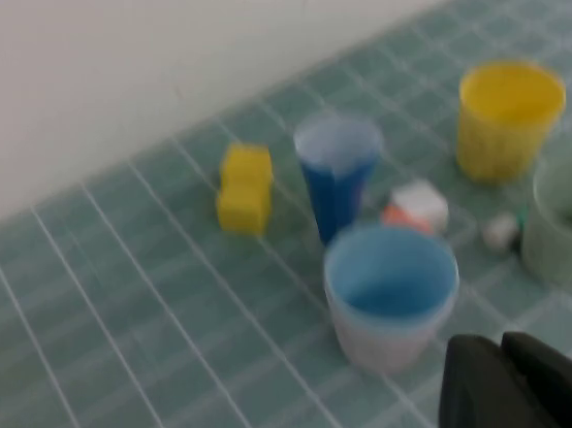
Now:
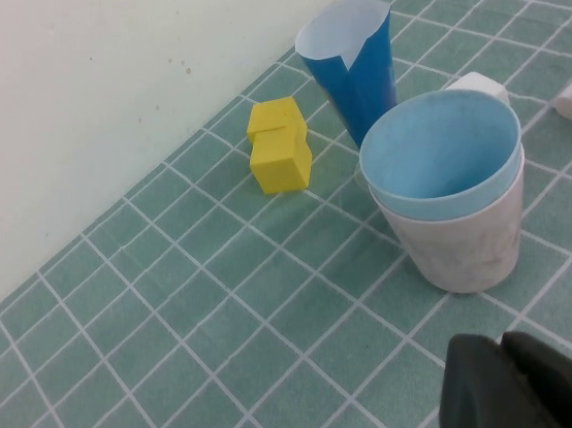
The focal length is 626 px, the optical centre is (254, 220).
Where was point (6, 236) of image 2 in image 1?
out of view
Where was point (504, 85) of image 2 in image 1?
[446, 195]
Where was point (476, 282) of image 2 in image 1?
[382, 368]
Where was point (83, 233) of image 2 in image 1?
[33, 207]
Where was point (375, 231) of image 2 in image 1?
[308, 291]
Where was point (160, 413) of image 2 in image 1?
[81, 406]
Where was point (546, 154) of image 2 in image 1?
[461, 270]
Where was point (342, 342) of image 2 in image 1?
[259, 386]
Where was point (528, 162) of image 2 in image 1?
hidden
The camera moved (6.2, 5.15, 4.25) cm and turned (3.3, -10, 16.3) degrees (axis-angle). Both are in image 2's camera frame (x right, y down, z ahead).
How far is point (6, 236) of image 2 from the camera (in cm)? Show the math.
Same point in image 1: out of view, so can't triangulate
Estimated depth ≈ 53.4 cm
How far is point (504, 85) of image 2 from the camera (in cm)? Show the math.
Same point in image 1: (446, 195)
Lens distortion: small
Without the rotation = (446, 195) rotated by (-3.3, 10, -16.3) degrees = (560, 158)
Parallax in y = 158 - 85 = 73 px
Pixels from centre = 158 - 220 = -62 px
Depth = (focal length * move down - pixels from centre * move ahead) / parallax = (626 * 5.15 - (-62) * 4.25) / 73 = (3223.9 - (-263.5)) / 73 = 3487.4 / 73 = 47.8 cm
